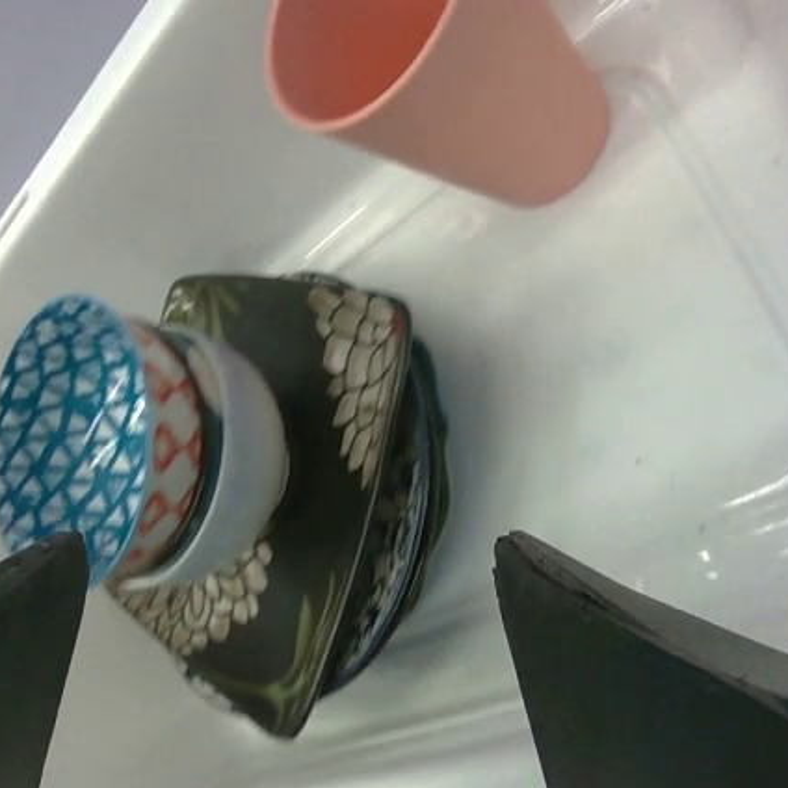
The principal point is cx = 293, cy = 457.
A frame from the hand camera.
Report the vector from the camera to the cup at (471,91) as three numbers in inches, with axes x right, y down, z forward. (2.3, -4.7, 9.3)
